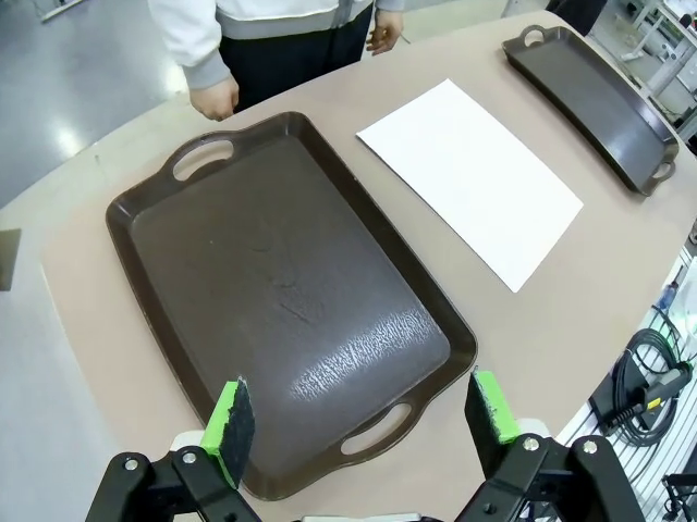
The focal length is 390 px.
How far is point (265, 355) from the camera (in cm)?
40.4
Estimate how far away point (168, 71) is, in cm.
172.3
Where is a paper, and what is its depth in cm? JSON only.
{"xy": [461, 160], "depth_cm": 52.9}
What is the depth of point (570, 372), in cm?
45.0
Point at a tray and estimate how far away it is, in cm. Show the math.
Location: (272, 276)
Endpoints: (174, 370), (391, 226)
Span in the image = √((391 - 174)² + (370 - 226)²) = 260 px
True span ≈ 28.8 cm
Depth = focal length · true span / span in the image = 390 · 28.8 / 260 = 43.2 cm
